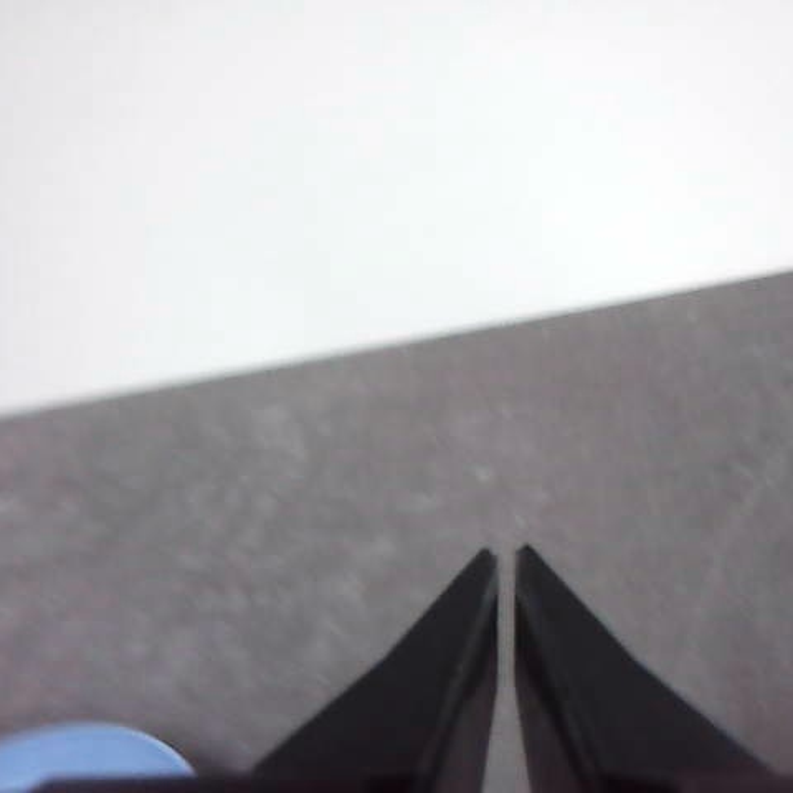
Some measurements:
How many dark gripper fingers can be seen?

Two fingers

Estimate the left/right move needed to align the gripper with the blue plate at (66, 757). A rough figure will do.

Left: 0.20 m.

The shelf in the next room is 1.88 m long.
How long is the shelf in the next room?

The shelf in the next room is 1.88 m long.

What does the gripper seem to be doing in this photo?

Hovering over a surface, holding nothing

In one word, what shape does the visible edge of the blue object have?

Curved

